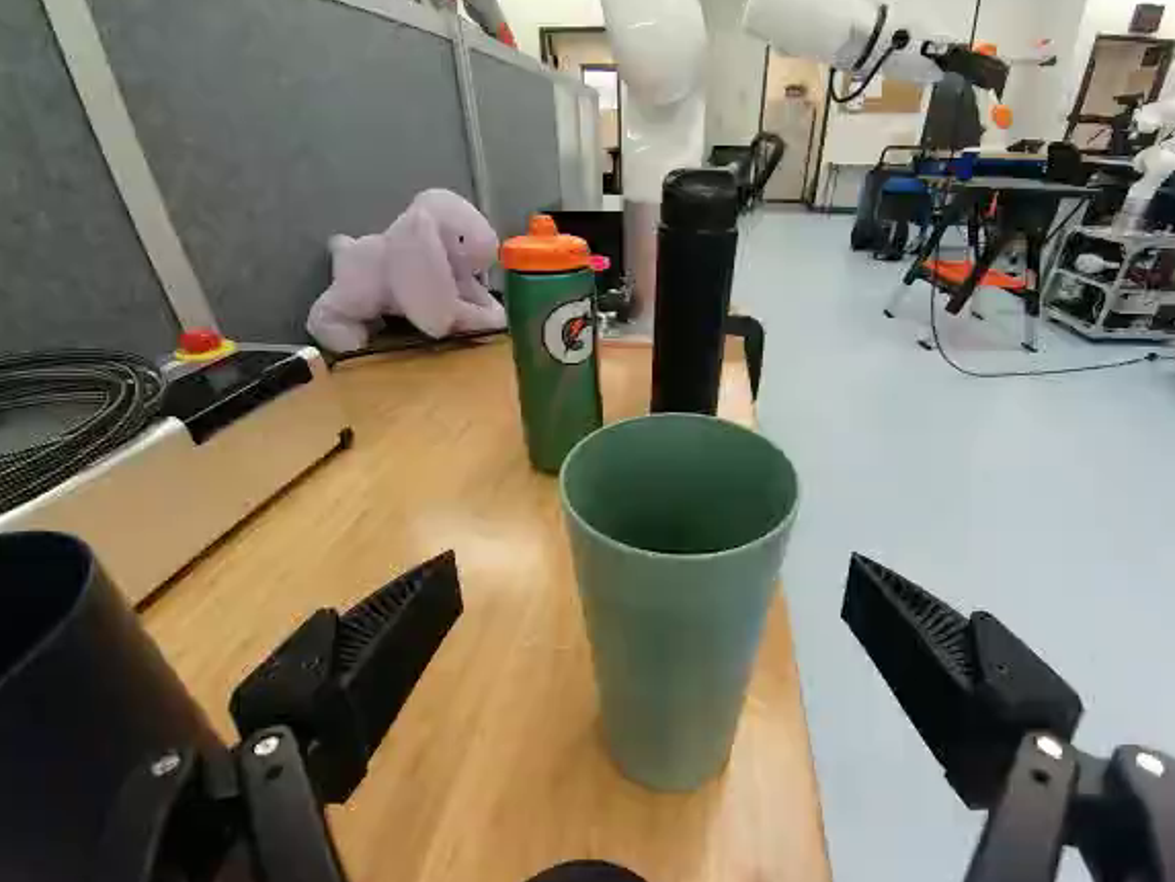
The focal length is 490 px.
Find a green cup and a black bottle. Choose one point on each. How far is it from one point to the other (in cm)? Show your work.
Green cup: at (679, 608), depth: about 15.5 cm
Black bottle: at (694, 300), depth: about 45.9 cm
Gap across the image: about 19.3 cm
Depth gap = 45.9 - 15.5 = 30.4 cm
Straight-line distance = sqrt(gap across the image^2 + depth gap^2) = sqrt(19.3^2 + 30.4^2) = 36.0 cm
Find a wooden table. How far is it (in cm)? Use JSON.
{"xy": [493, 720], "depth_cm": 26.8}
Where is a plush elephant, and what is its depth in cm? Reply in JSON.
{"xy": [415, 271], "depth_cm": 65.6}
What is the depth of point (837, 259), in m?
4.808
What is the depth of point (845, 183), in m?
7.166
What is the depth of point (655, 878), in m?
0.210
